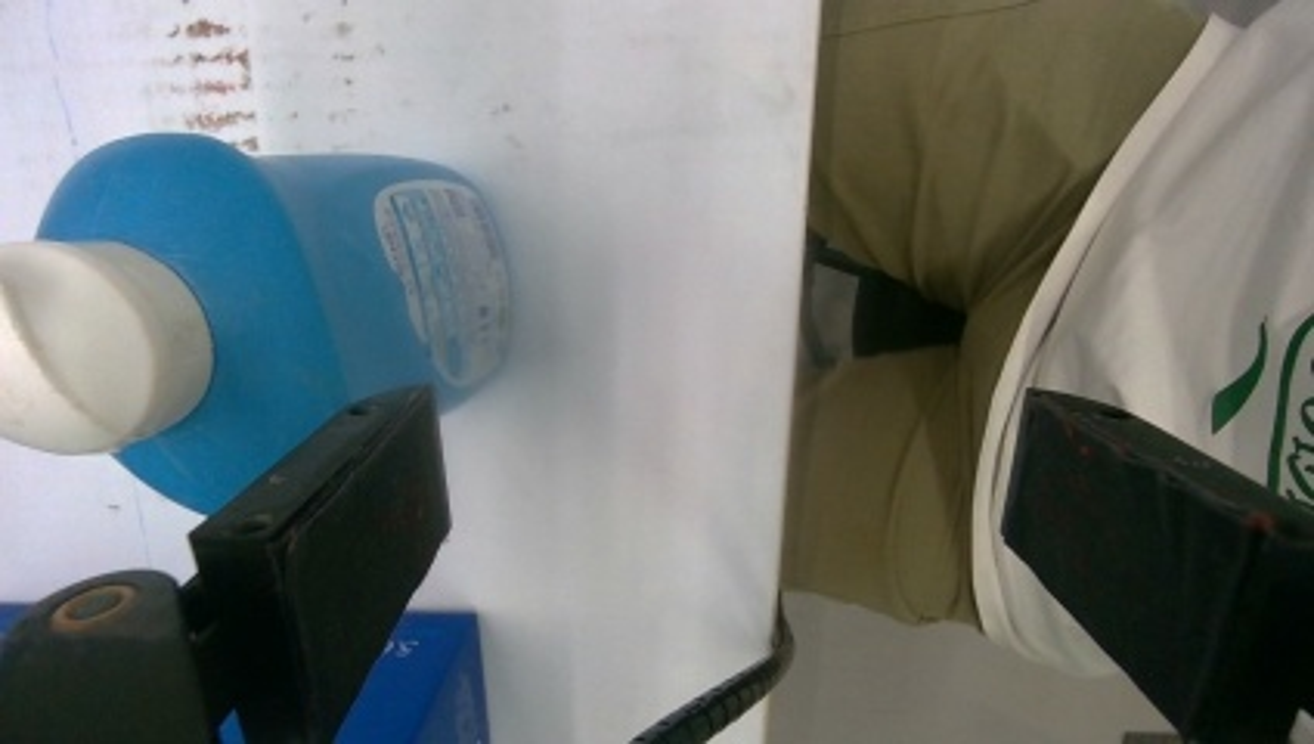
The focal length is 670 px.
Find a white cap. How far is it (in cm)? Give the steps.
Pixel: (97, 348)
Endpoints: (106, 243), (106, 451)
Span in the image = 451 - 243 = 208 px
Physical span: about 3.1 cm
Depth = focal length * physical span / span in the image = 670 * 3.1 / 208 = 10.0 cm
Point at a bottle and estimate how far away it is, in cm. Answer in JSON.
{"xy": [292, 296], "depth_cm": 12.3}
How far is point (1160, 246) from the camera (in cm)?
30.1
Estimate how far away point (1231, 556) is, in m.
0.062
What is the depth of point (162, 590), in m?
0.060
